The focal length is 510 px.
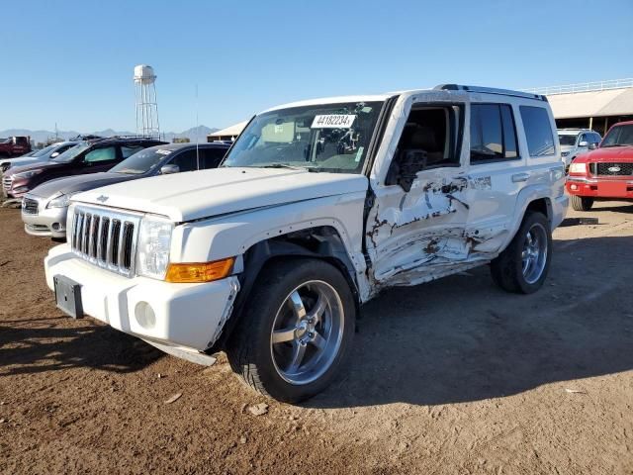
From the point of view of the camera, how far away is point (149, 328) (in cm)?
276

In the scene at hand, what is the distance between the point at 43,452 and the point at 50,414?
414 millimetres

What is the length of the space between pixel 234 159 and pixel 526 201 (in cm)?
298

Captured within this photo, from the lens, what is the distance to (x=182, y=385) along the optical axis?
11.5 ft

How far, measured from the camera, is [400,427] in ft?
9.96

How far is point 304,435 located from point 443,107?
9.85 ft

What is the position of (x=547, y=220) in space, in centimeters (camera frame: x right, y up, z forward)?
(256, 19, 570)

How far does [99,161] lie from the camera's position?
436 inches

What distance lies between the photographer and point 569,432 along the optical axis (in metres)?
2.97

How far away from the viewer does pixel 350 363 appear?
12.5 feet

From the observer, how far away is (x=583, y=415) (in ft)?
10.4

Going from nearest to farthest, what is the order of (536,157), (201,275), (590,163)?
(201,275), (536,157), (590,163)

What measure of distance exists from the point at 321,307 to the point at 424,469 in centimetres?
122

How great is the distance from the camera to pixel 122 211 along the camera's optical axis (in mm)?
3205

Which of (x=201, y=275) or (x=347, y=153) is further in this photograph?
(x=347, y=153)

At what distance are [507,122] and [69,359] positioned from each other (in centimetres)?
453

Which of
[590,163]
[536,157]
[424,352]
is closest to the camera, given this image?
[424,352]

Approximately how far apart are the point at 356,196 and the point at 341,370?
1244 mm

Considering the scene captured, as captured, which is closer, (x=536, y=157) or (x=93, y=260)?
(x=93, y=260)

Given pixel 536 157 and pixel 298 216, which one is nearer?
pixel 298 216

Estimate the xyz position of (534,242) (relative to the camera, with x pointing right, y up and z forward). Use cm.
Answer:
(241, -6, 569)

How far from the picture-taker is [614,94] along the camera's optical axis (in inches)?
1638

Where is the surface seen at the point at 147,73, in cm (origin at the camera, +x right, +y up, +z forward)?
(-865, 839, 2636)
